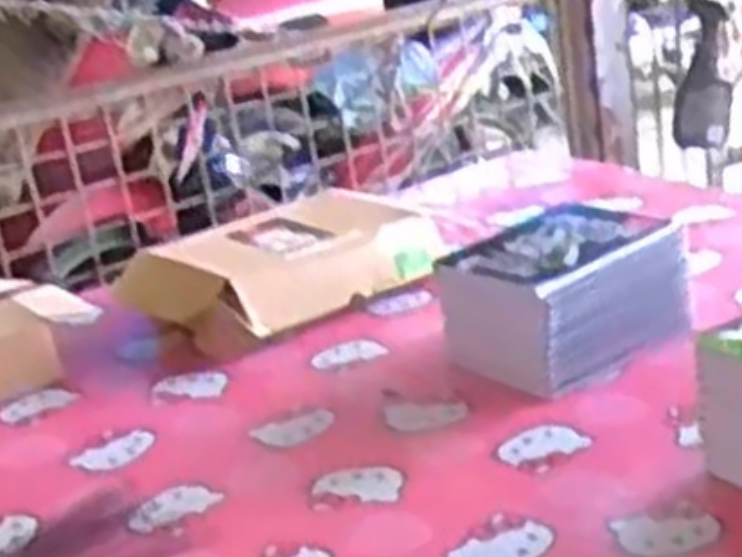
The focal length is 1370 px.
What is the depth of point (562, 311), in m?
1.280
